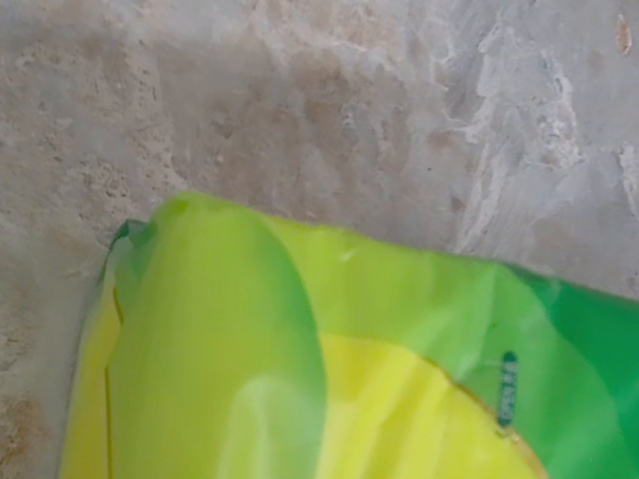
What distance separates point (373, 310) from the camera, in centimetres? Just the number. 9.9
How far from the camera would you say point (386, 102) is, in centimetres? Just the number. 16.8
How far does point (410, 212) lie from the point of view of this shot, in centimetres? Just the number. 17.3
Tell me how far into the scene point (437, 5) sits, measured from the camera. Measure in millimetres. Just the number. 177
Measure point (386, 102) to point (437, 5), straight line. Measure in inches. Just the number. 1.1
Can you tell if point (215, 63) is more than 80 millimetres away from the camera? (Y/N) Y.
